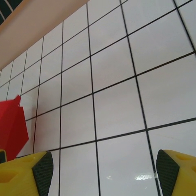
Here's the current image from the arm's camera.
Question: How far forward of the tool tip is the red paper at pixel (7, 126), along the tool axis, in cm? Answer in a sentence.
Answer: Moving straight along its axis, the tool tip reaches the level of the red paper at pixel (7, 126) after 22.4 centimeters.

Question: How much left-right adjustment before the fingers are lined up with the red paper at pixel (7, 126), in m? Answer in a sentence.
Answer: The left-right offset of the red paper at pixel (7, 126) with respect to the end effector is 0.212 meters left.

